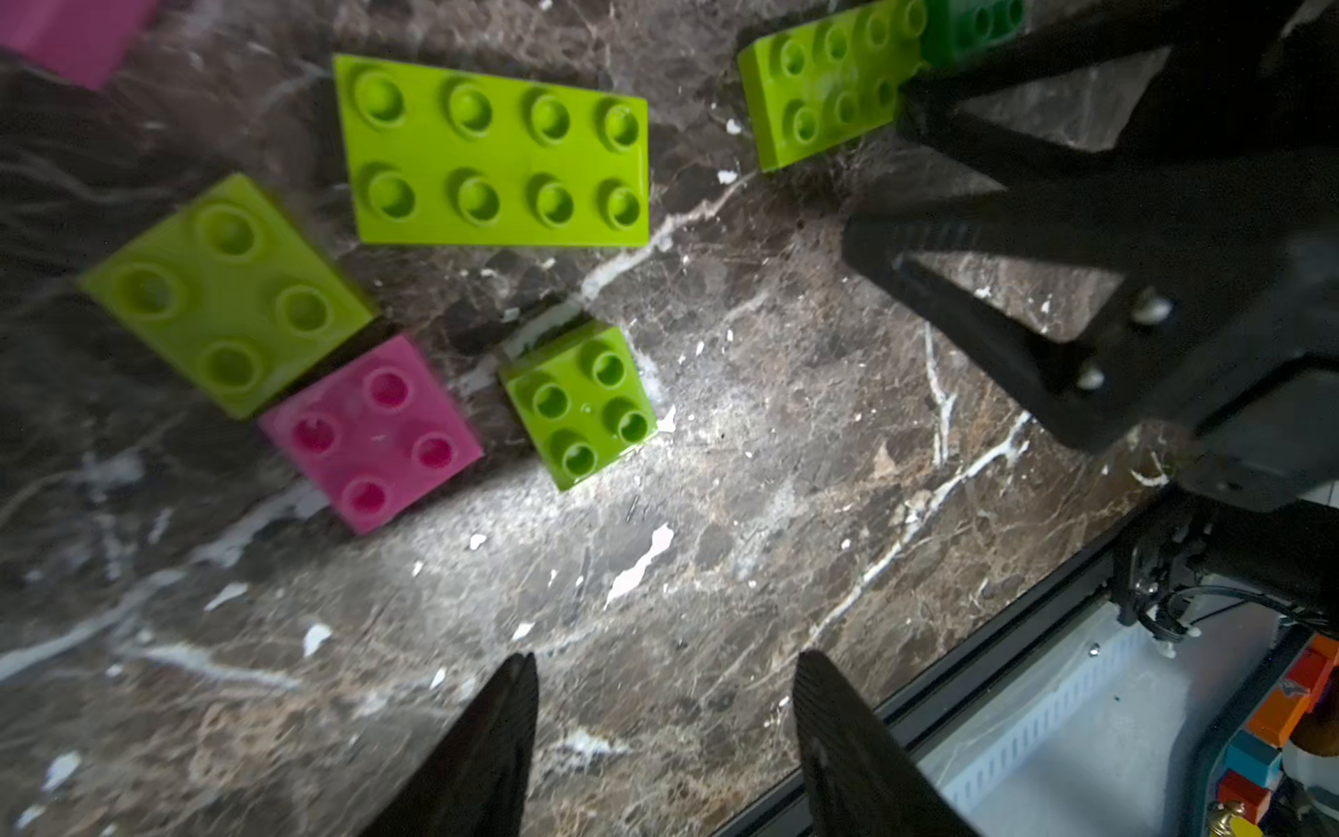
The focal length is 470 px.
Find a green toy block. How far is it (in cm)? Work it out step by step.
Pixel: (481, 158)
Edge pixels: (346, 149), (646, 153)
Apparent span = sqrt((646 - 346)**2 + (153 - 149)**2) = 300 px
Physical span ~ 6.3 cm
Distance = focal length * physical span / apparent span = 470 * 6.3 / 300 = 9.9 cm
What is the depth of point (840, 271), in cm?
17.0
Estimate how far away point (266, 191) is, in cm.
10.2
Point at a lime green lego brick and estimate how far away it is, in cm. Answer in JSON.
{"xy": [825, 74], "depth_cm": 13.8}
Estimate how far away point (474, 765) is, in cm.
6.7
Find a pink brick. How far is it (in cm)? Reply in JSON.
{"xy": [374, 431], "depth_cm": 10.2}
